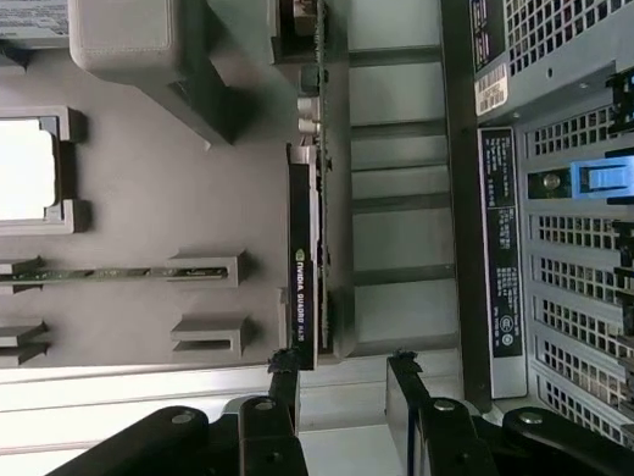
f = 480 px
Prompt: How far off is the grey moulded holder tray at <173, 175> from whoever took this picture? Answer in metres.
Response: 0.256

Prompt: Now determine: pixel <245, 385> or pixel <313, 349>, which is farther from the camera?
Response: pixel <245, 385>

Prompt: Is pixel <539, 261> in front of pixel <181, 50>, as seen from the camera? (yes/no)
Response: No

